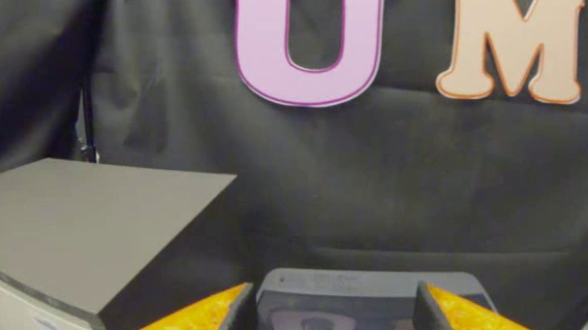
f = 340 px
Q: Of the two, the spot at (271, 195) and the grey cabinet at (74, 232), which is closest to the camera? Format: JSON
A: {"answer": "grey cabinet at (74, 232)"}
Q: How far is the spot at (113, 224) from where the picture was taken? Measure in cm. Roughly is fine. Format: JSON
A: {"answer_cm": 30}
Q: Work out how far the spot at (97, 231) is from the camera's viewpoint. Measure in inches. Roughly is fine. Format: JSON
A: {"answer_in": 11}
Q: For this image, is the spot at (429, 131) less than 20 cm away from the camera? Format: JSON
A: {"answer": false}
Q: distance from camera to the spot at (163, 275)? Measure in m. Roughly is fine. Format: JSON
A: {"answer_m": 0.26}
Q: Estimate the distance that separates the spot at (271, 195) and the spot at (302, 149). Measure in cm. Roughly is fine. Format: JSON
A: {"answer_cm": 13}
